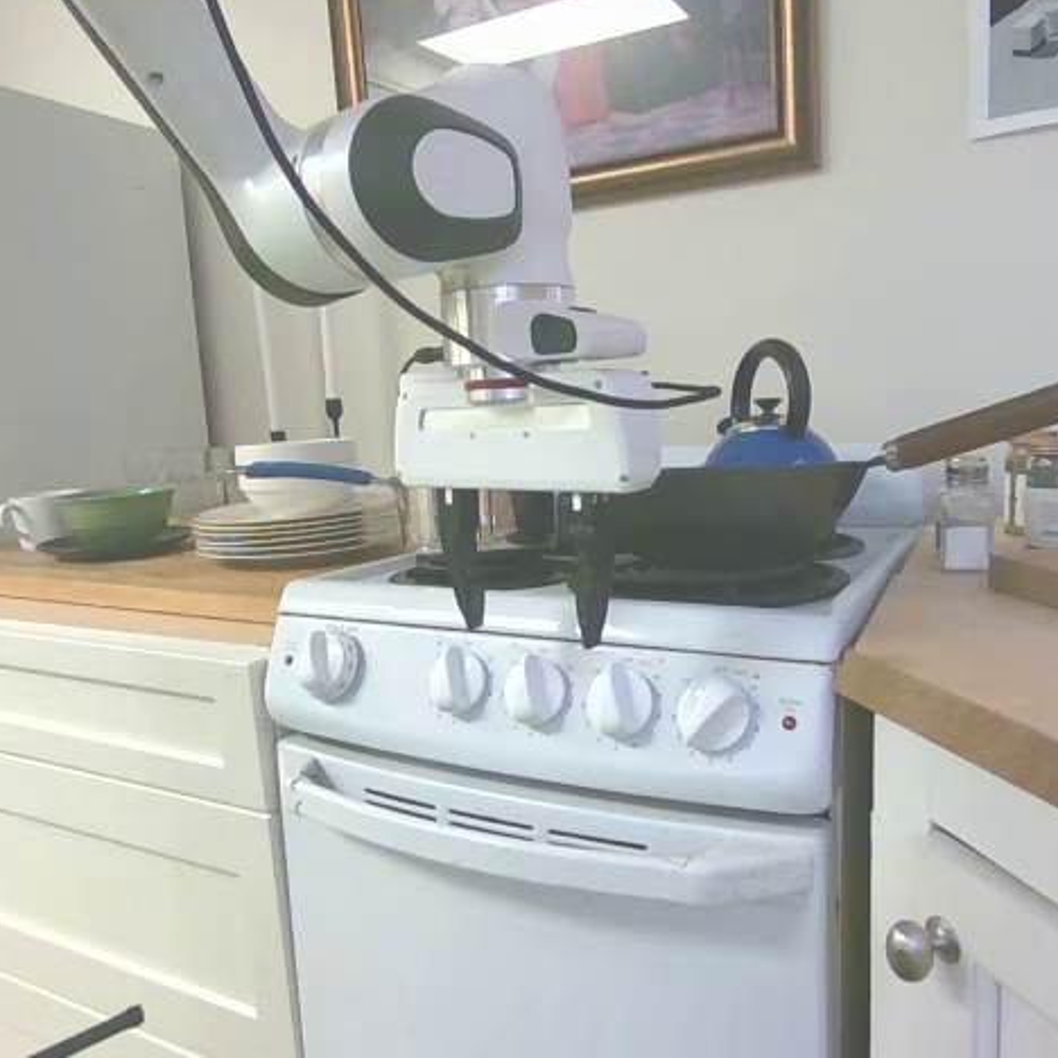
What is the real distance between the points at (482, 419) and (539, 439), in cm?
5.0
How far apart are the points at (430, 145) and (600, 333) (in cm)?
13.4
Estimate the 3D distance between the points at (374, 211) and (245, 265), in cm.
13.2
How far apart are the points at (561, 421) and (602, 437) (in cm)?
3.3
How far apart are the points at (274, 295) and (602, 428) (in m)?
0.224
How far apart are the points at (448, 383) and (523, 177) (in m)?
0.144
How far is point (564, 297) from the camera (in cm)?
55.0
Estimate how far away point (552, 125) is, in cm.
53.9
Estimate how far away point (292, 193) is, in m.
0.487
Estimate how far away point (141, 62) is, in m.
0.470
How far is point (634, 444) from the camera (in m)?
0.517
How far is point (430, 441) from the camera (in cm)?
60.8
